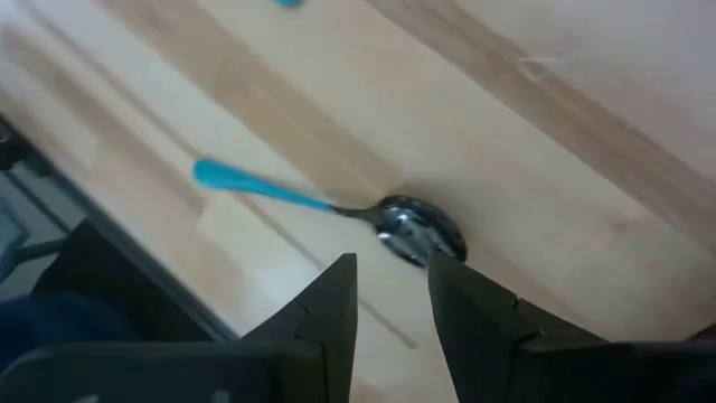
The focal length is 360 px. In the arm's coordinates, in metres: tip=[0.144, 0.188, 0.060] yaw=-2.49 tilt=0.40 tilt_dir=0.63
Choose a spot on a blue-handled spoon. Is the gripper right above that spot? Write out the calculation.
Blue-handled spoon: at (416, 230)
Spot straight below the gripper: (444, 187)
Error right in the image: about -0.011 m
Error up in the image: about -0.022 m
Image right, in the arm's axes = (cos(yaw), sin(yaw)) = (cos(-2.49), sin(-2.49)) = (-0.795, -0.606)
Image up, in the arm's axes = (-sin(yaw), cos(yaw)) = (0.606, -0.795)
Move = error right * image right + error up * image up = -0.011 * (-0.795, -0.606) + (-0.022) * (0.606, -0.795) = (-0.005, 0.024) m
New position = tip + move = (0.144, 0.188) + (-0.005, 0.024) = (0.139, 0.212) m
Distance to move = sqrt((-0.005)^2 + 0.024^2) = 0.025 m
Lined up (within 0.02 m)? 0.025 >= 0.02, so no
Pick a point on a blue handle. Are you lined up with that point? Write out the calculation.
Blue handle: at (217, 175)
Spot straight below the gripper: (444, 187)
Error right in the image: about -0.145 m
Error up in the image: about -0.009 m (as if seen from straight overhead; perspective puts the point's pixel above the landing spot)
Image right, in the arm's axes = (cos(yaw), sin(yaw)) = (cos(-2.49), sin(-2.49)) = (-0.795, -0.606)
Image up, in the arm's axes = (-sin(yaw), cos(yaw)) = (0.606, -0.795)
Move = error right * image right + error up * image up = -0.145 * (-0.795, -0.606) + (-0.009) * (0.606, -0.795) = (0.110, 0.095) m
New position = tip + move = (0.144, 0.188) + (0.110, 0.095) = (0.254, 0.283) m
Distance to move = sqrt(0.110^2 + 0.095^2) = 0.145 m
Lined up (within 0.02 m)? 0.145 >= 0.02, so no
